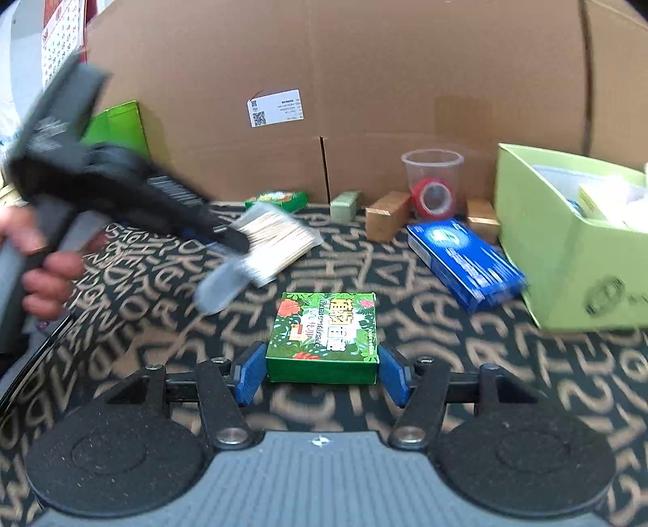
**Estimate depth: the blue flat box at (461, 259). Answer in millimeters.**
219 millimeters

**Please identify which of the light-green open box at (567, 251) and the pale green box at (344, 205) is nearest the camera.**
The light-green open box

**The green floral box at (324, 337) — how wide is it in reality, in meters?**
0.05 meters

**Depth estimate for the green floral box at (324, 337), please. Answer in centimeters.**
14 centimeters

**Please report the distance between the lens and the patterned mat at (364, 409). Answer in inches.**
6 inches

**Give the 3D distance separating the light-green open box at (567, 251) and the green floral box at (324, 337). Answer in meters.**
0.15 meters

